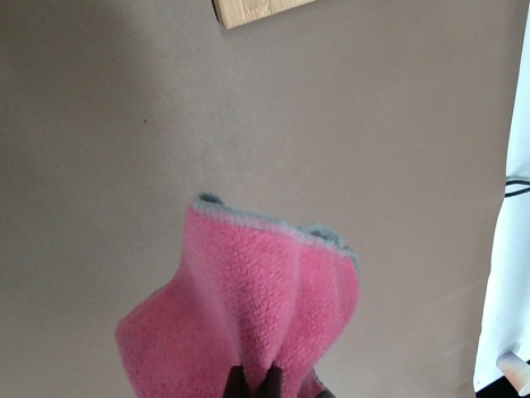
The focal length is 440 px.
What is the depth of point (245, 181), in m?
0.46
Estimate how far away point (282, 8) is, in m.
0.37
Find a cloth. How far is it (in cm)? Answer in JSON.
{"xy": [261, 295], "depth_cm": 14.9}
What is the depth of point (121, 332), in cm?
17.9
